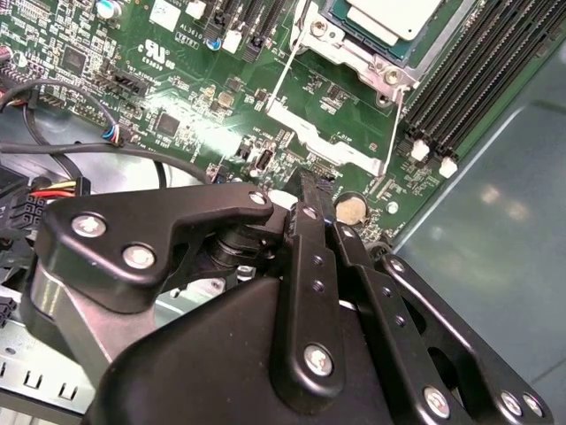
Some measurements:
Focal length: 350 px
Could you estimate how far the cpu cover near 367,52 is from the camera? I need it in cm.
~18.1cm
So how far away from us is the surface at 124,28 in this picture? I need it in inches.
~7.2in
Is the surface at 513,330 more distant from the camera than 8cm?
yes
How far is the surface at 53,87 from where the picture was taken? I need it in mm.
~196mm
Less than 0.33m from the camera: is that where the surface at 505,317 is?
yes
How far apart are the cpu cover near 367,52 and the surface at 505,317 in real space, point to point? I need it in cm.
~14.0cm
